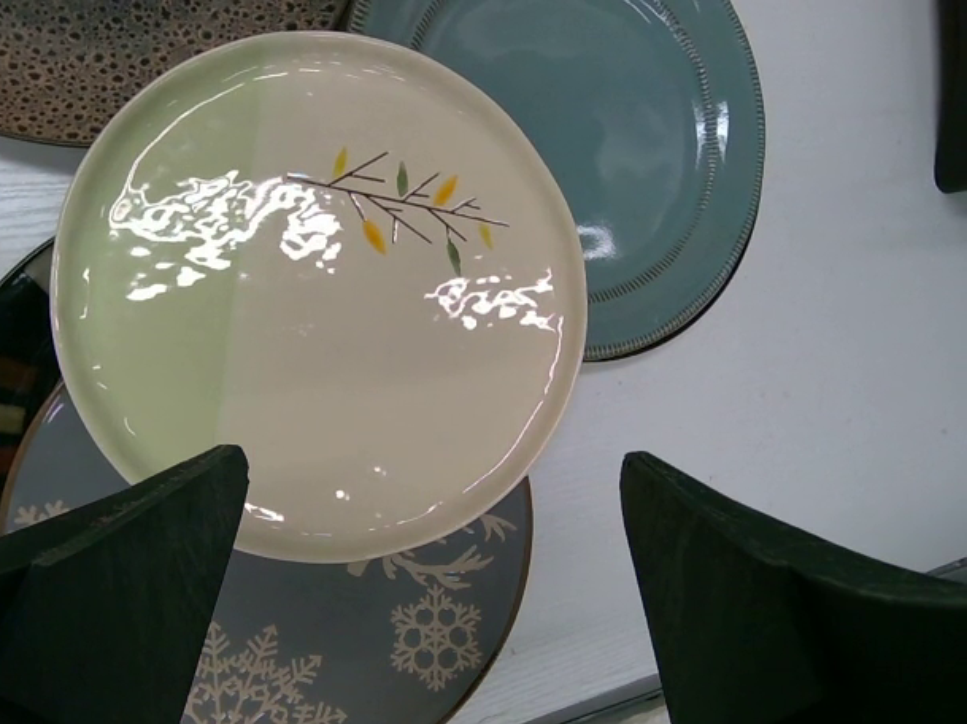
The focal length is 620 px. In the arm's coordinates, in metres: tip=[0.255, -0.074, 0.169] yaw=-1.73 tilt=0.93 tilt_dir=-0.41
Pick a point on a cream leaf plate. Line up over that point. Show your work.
Cream leaf plate: at (319, 258)
Where the gripper would land: (351, 432)
Gap right in the image ≈ -0.013 m
Gap up in the image ≈ 0.071 m
Image right, in the arm's axes = (cos(yaw), sin(yaw)) = (cos(-1.73), sin(-1.73)) = (-0.159, -0.987)
Image up, in the arm's axes = (-sin(yaw), cos(yaw)) = (0.987, -0.159)
Move = gap right × image right + gap up × image up = -0.013 × (-0.159, -0.987) + 0.071 × (0.987, -0.159) = (0.072, 0.002) m
Goal = tip + move = (0.255, -0.074) + (0.072, 0.002) = (0.327, -0.072) m
Length of the move = √(0.072² + 0.002²) = 0.072 m
Lined up to begin with (within 0.02 m)? 0.072 ≥ 0.02, so no
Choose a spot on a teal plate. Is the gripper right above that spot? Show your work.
Teal plate: at (634, 94)
Where the gripper would land: (351, 432)
Gap right in the image ≈ 0.144 m
Gap up in the image ≈ 0.169 m
Image right, in the arm's axes = (cos(yaw), sin(yaw)) = (cos(-1.73), sin(-1.73)) = (-0.159, -0.987)
Image up, in the arm's axes = (-sin(yaw), cos(yaw)) = (0.987, -0.159)
Move = gap right × image right + gap up × image up = 0.144 × (-0.159, -0.987) + 0.169 × (0.987, -0.159) = (0.144, -0.169) m
Goal = tip + move = (0.255, -0.074) + (0.144, -0.169) = (0.399, -0.243) m
Length of the move = √(0.144² + (-0.169)²) = 0.222 m
Lined up (within 0.02 m)? 0.222 ≥ 0.02, so no
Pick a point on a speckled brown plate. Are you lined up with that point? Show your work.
Speckled brown plate: at (43, 70)
Where the gripper would land: (351, 432)
Gap right in the image ≈ -0.119 m
Gap up in the image ≈ 0.144 m
Image right, in the arm's axes = (cos(yaw), sin(yaw)) = (cos(-1.73), sin(-1.73)) = (-0.159, -0.987)
Image up, in the arm's axes = (-sin(yaw), cos(yaw)) = (0.987, -0.159)
Move = gap right × image right + gap up × image up = -0.119 × (-0.159, -0.987) + 0.144 × (0.987, -0.159) = (0.161, 0.095) m
Goal = tip + move = (0.255, -0.074) + (0.161, 0.095) = (0.416, 0.021) m
Length of the move = √(0.161² + 0.095²) = 0.187 m
Lined up (within 0.02 m)? 0.187 ≥ 0.02, so no
